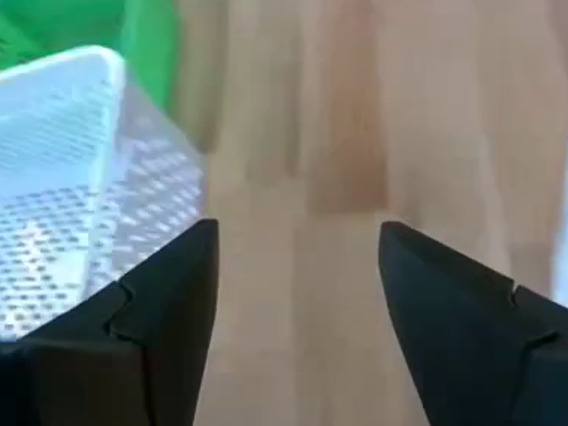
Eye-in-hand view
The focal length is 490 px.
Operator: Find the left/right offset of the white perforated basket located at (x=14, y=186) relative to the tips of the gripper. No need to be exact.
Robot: The lateral move that lines the hand up with the white perforated basket located at (x=14, y=186) is 17 cm to the left.
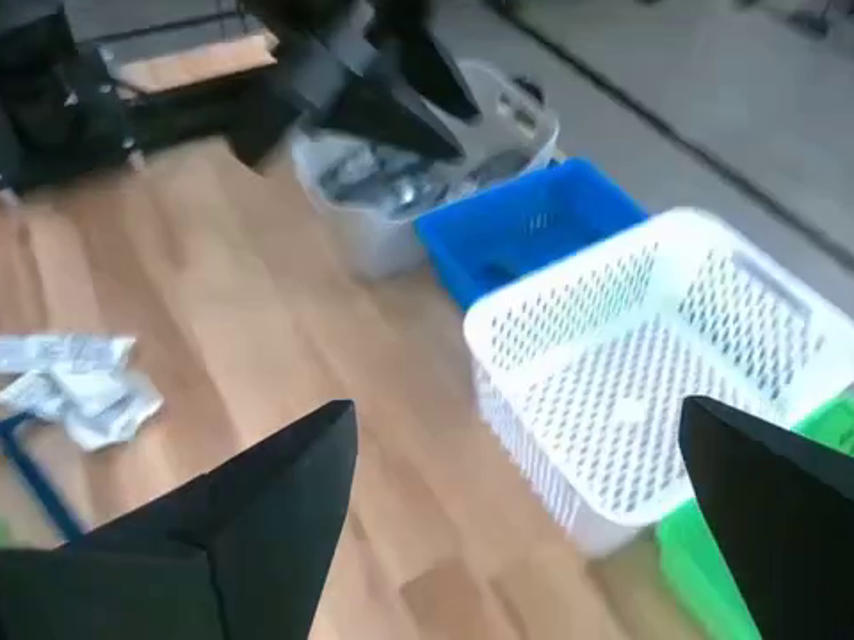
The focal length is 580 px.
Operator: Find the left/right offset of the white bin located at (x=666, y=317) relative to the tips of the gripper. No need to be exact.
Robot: The lateral move that lines the hand up with the white bin located at (x=666, y=317) is 13 cm to the right.
